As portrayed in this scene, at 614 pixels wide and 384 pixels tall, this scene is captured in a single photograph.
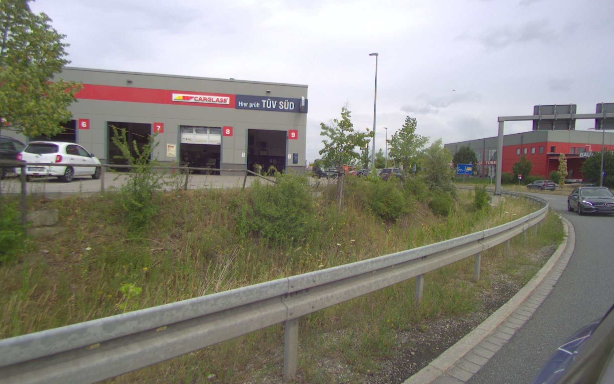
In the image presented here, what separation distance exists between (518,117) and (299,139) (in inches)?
753

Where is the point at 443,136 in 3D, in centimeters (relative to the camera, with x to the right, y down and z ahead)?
(1317, -521, 3205)

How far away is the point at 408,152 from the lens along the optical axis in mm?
21238

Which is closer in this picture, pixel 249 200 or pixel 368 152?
pixel 249 200

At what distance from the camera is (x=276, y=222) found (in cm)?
1071

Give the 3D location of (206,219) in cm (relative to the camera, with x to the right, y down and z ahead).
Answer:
(-304, 81, 997)

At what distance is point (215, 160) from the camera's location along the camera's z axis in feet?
111

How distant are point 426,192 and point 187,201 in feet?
57.1

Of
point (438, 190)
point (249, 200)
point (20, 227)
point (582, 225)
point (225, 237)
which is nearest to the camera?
point (20, 227)

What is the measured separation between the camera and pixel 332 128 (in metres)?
14.8

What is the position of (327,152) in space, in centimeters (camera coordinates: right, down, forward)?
(90, -168, 1451)

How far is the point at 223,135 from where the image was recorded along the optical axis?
2476cm

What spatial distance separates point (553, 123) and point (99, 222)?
33417mm

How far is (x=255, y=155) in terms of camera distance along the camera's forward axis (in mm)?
35873

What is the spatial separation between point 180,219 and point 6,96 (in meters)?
5.02

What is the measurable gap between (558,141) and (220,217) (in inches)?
3316

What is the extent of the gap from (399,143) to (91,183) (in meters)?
17.1

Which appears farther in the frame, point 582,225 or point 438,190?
point 438,190

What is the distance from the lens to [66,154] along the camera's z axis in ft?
41.1

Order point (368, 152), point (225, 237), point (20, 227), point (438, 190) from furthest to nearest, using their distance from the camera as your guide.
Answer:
1. point (368, 152)
2. point (438, 190)
3. point (225, 237)
4. point (20, 227)

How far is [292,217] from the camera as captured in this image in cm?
1125

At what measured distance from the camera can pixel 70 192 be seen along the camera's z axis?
28.3 ft
